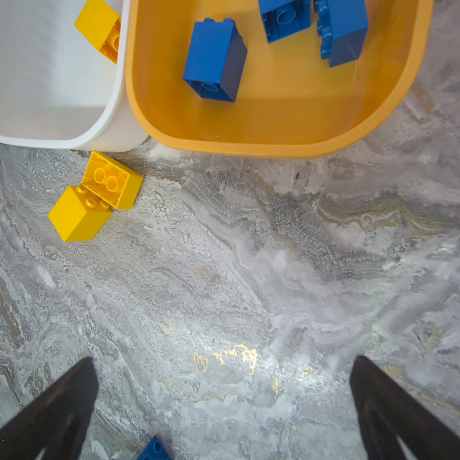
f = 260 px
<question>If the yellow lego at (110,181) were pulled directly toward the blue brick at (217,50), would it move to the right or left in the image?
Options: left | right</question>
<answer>right</answer>
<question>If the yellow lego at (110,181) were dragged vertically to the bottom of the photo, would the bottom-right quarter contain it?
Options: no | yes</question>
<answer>no</answer>
